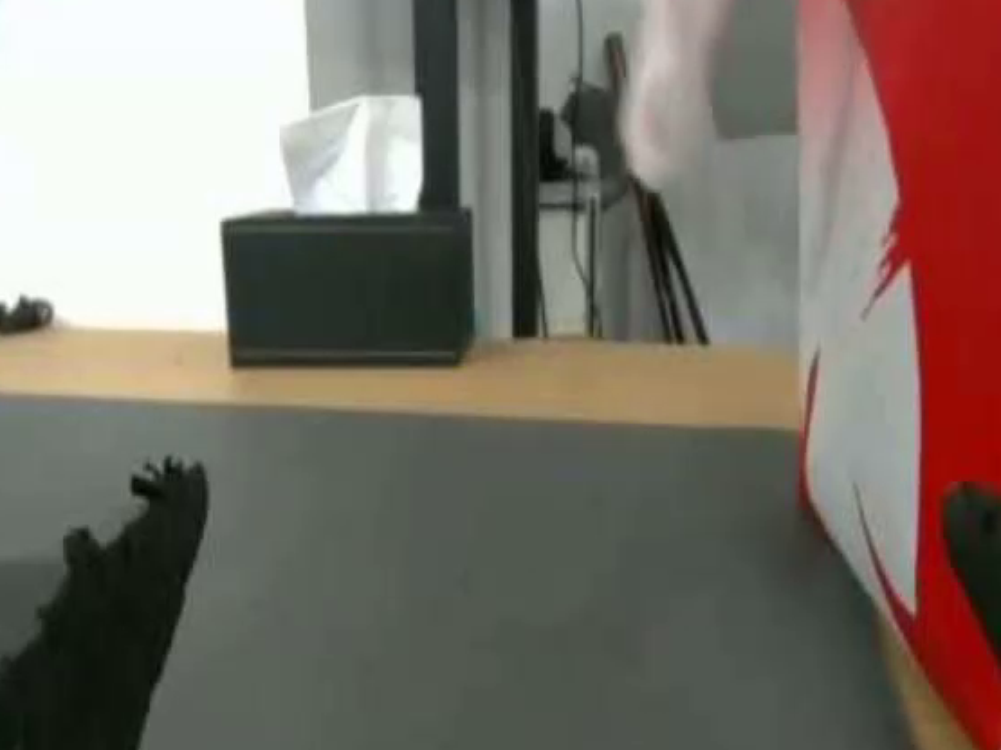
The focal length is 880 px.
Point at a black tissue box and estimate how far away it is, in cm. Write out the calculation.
Location: (325, 291)
Edge pixels: (227, 291), (472, 287)
Apparent size = sqrt((472 - 227)^2 + (291 - 287)^2) = 245 px
Actual size ≈ 21.0 cm
Depth = focal length * actual size / apparent size = 880 * 21.0 / 245 = 75.4 cm
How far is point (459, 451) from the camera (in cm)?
54.7
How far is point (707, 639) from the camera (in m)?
0.343
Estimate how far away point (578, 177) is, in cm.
202.3
